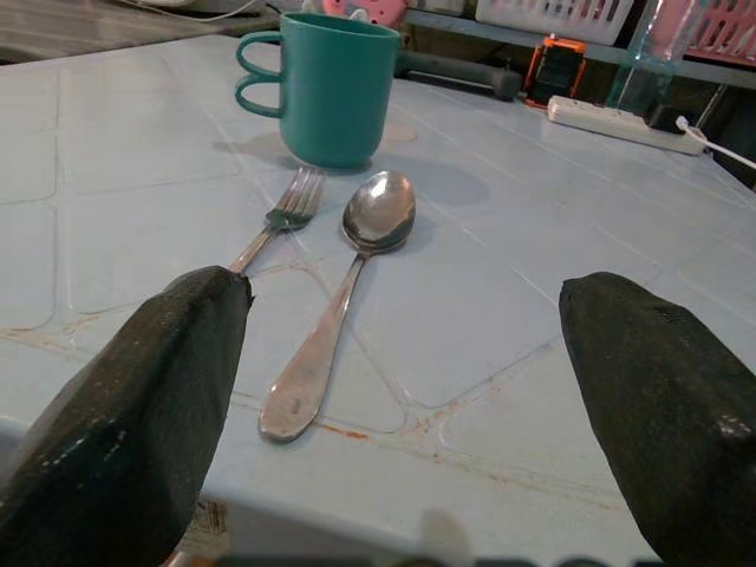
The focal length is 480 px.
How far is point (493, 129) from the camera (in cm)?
51.8
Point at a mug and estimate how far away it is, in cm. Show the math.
Location: (334, 77)
Edges: (246, 76), (388, 102)
Size in pixels = √((388 − 246)² + (102 − 76)²) = 144 px
Physical size ≈ 9.6 cm
Depth = focal length × physical size / size in pixels = 480 × 9.6 / 144 = 32.0 cm
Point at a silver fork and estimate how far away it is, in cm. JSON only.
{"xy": [295, 209], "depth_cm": 27.2}
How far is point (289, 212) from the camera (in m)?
0.270
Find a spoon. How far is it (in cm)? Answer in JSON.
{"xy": [379, 213], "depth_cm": 26.2}
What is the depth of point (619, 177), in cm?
44.6
